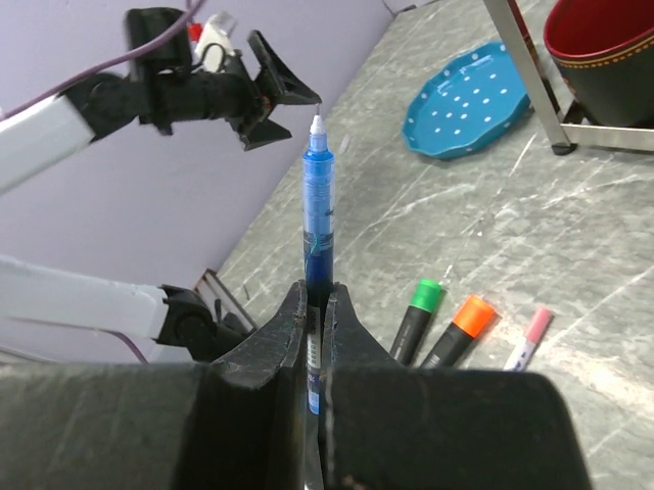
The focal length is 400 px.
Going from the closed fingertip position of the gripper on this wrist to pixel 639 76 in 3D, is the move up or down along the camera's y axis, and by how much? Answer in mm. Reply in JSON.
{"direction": "up", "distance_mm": 139}

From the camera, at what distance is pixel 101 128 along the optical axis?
0.423m

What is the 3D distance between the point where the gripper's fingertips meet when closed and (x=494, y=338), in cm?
27.1

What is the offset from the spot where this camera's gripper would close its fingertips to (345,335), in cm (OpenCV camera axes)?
(0.8, 0.3, -5.5)

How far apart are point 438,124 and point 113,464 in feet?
1.939

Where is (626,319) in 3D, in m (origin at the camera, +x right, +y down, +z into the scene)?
(0.222, 0.058, 0.302)

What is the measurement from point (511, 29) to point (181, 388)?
1.232 ft

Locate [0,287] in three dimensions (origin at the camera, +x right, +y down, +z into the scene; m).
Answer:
(-0.350, 0.046, 0.415)

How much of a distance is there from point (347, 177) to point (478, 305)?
1.206 ft

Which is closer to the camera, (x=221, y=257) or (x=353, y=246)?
(x=353, y=246)

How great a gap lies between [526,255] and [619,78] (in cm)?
16.5

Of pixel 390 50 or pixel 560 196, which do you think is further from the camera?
pixel 390 50

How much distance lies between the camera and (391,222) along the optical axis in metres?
0.542

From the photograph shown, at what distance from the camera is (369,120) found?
28.71 inches

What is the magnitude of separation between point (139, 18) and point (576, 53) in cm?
43.3

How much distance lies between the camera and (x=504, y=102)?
1.637 ft

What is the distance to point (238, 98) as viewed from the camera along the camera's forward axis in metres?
0.513

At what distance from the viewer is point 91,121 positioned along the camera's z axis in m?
0.416

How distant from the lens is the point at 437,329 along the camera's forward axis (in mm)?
409

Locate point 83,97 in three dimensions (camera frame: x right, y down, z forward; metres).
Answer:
(-0.258, -0.150, 0.408)

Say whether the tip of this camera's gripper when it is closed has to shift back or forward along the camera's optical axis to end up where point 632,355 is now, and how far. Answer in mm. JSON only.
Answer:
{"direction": "forward", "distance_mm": 139}

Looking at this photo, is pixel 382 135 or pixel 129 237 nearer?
pixel 382 135

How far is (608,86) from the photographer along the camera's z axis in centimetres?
30.1

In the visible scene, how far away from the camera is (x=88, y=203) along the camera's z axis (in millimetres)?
709

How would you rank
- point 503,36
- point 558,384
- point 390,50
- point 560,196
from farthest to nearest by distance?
point 390,50
point 560,196
point 503,36
point 558,384

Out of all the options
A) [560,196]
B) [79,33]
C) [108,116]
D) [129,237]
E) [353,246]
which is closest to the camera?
[560,196]

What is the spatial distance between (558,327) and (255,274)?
1.679 feet
